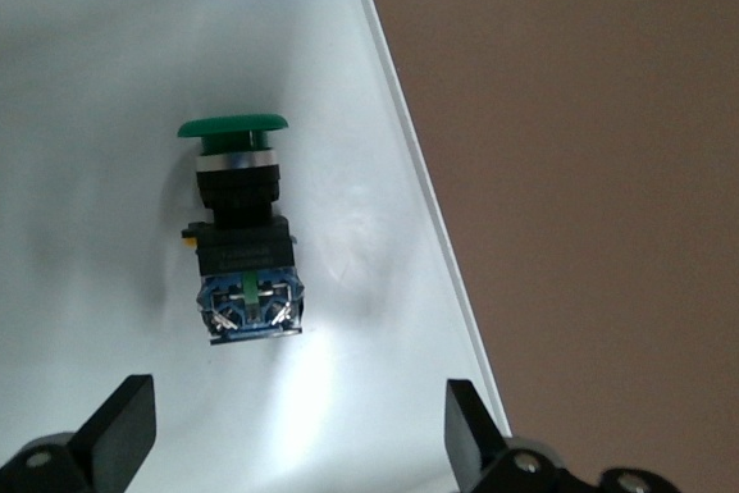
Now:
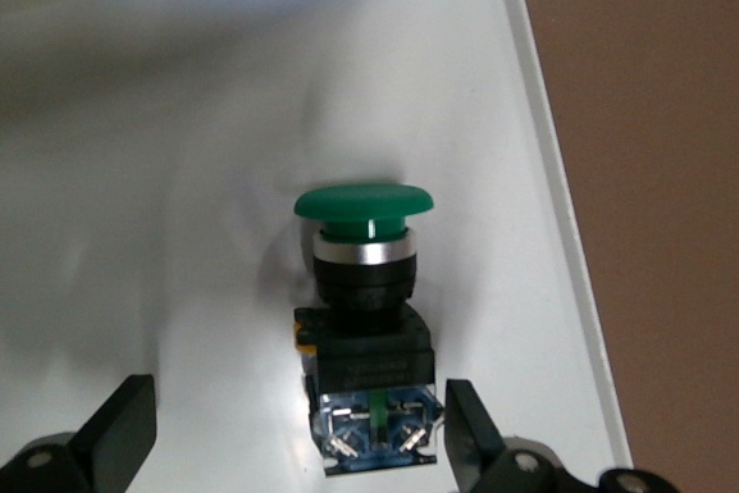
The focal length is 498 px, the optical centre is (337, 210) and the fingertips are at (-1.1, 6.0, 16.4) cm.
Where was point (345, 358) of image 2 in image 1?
[219, 246]
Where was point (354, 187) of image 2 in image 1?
[228, 116]
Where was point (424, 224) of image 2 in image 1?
[289, 145]
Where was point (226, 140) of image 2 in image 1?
[127, 89]
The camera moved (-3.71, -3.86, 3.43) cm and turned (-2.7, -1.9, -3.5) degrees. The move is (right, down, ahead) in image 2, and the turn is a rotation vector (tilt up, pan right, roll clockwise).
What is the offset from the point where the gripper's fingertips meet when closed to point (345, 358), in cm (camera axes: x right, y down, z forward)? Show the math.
Match in image 1: (219, 246)
Lens distortion: small
Corrected for the turn = (219, 246) rotated by (2.7, 1.9, 3.5) degrees = (235, 216)
Disparity in y = 216 - 358 = -142 px
Pixels from centre = 216 - 210 = 6 px
Depth = (focal length · move down - pixels from centre · move ahead) / disparity = (498 · (-3.86) - 6 · 3.43) / (-142) = (-1922.28 - 20.58) / (-142) = -1942.86 / (-142) = 13.7 cm
Right of the camera = (x - centre x) · depth / focal length = (345 - 337) · 13.7 / 498 = 0.2 cm
Down from the camera = (y - centre y) · depth / focal length = (358 - 210) · 13.7 / 498 = 4.1 cm
From the fingertips = (right, down, depth) - fingertips = (0.2, 4.1, 13.7) - (-1.1, 6.0, 16.4) = (1.3, -1.9, -2.7) cm
If I closed now, would that point be between the fingertips? no
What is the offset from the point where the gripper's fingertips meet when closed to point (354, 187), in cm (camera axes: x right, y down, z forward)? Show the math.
Match in image 1: (228, 116)
Lens distortion: small
Corrected for the turn = (228, 116) rotated by (2.7, 1.9, 3.5) degrees = (251, 86)
Disparity in x = 251 - 354 = -103 px
Pixels from centre = 251 - 337 = -86 px
Depth = (focal length · move right - pixels from centre · move ahead) / disparity = (498 · (-3.71) - (-86) · 3.43) / (-103) = (-1847.58 - (-294.98)) / (-103) = -1552.6 / (-103) = 15.1 cm
Right of the camera = (x - centre x) · depth / focal length = (354 - 337) · 15.1 / 498 = 0.5 cm
Down from the camera = (y - centre y) · depth / focal length = (187 - 210) · 15.1 / 498 = -0.7 cm
From the fingertips = (right, down, depth) - fingertips = (0.5, -0.7, 15.1) - (-1.1, 6.0, 16.4) = (1.6, -6.7, -1.3) cm
If I closed now, would that point be between the fingertips? no
